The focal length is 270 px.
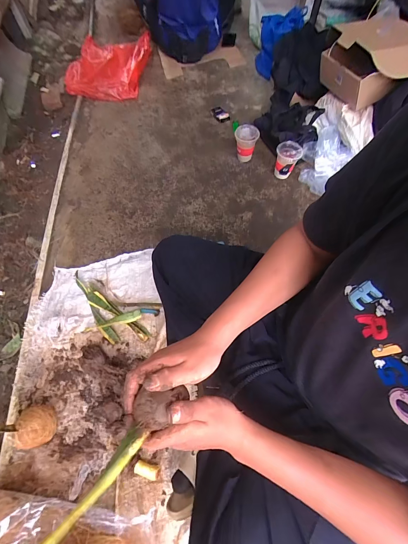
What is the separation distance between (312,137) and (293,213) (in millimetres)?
323

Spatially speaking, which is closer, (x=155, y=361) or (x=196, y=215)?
(x=155, y=361)

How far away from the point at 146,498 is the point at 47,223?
0.91 m

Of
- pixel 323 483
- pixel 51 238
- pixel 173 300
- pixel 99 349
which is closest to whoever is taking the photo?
pixel 323 483

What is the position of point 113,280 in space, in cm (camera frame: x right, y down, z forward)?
(-29.5, 2.7, 86.9)

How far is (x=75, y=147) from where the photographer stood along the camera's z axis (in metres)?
1.19

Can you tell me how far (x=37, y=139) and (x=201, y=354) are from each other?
1.30 meters

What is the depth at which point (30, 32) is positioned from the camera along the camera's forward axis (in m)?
1.36

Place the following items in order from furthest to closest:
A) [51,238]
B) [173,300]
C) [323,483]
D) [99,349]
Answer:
[51,238] > [99,349] > [173,300] > [323,483]

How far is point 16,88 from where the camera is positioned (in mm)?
1129

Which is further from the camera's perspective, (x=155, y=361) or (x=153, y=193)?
(x=153, y=193)

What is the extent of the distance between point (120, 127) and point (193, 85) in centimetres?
48.9

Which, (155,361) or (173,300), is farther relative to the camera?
(173,300)

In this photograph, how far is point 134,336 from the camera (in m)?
0.77

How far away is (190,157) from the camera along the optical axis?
1119mm

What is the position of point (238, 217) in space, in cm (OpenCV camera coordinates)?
(12.7, -19.8, 97.4)

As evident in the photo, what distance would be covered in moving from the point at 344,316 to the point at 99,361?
0.62 m

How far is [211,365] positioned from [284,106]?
4.125 feet

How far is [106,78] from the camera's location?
4.432 ft

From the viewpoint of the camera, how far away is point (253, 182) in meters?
1.05

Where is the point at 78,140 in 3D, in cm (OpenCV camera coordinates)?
(-56.1, -59.0, 119.6)

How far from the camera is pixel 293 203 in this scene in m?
1.01

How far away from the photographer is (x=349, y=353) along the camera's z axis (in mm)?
317
